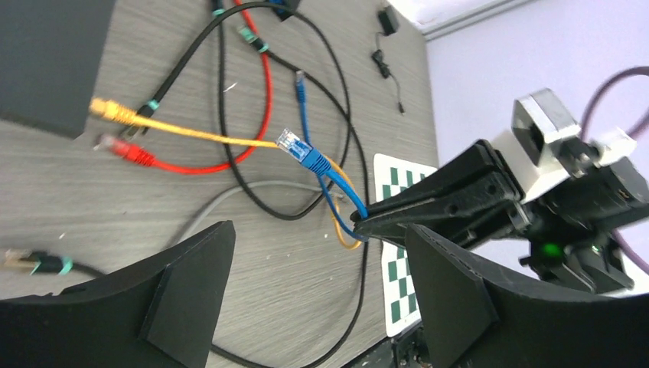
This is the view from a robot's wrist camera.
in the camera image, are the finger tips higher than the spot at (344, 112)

no

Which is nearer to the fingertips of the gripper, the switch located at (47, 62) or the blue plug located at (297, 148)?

blue plug

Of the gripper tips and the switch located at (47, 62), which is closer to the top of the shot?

the switch located at (47, 62)

